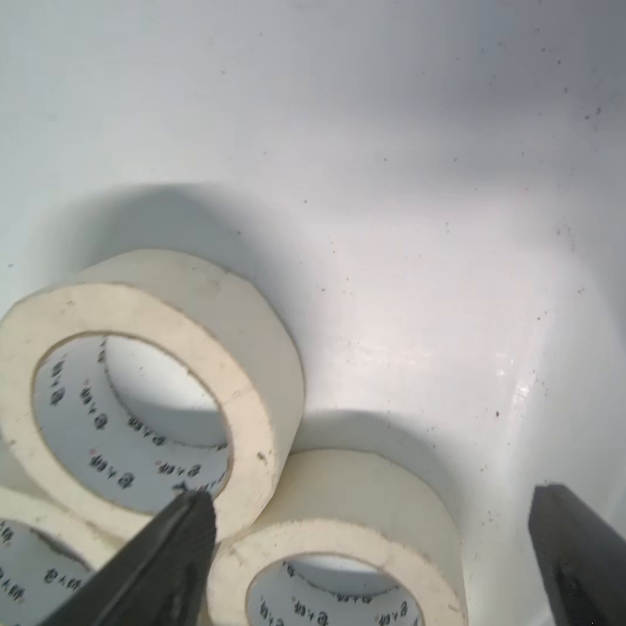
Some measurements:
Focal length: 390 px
The cream masking-tape roll at (156, 319) is the target. How far do I shift sideways and vertically to align? Answer in m.
Answer:
0.070 to the left, then 0.024 up
Along the gripper's forward direction, how far do the fingertips have left to the cream masking-tape roll at (156, 319)? Answer in m. Just the number.
Answer:
0.053
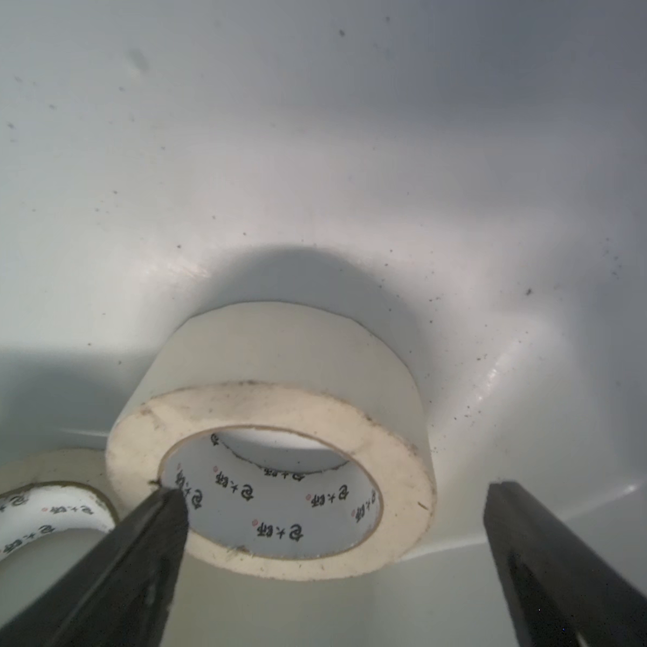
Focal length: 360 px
The cream masking-tape roll at (273, 419) is the target. How far do I shift sideways and vertically to align? Answer in m.
Answer:
0.016 to the left, then 0.016 up
Along the gripper's forward direction, how far do the fingertips have left to the cream masking-tape roll at (273, 419)? Answer in m. Just the number.
Answer:
0.018
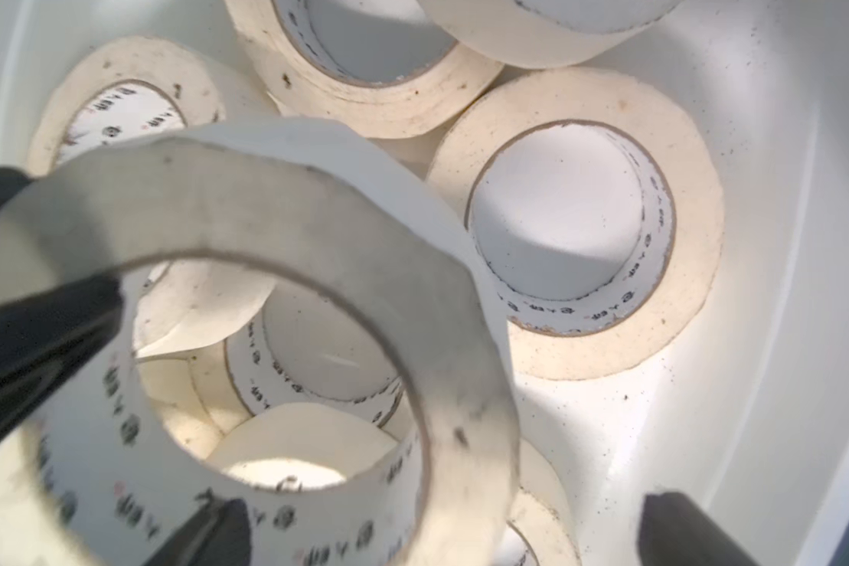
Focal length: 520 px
The art tape at (144, 88) is the target. How far do I shift sideways and vertically to align? Answer in m.
Answer:
0.111 to the left, then 0.052 up
Along the gripper's forward direction, how far do the fingertips have left to the cream masking-tape roll at (527, 5)? Answer in m. Just the number.
Answer:
0.105
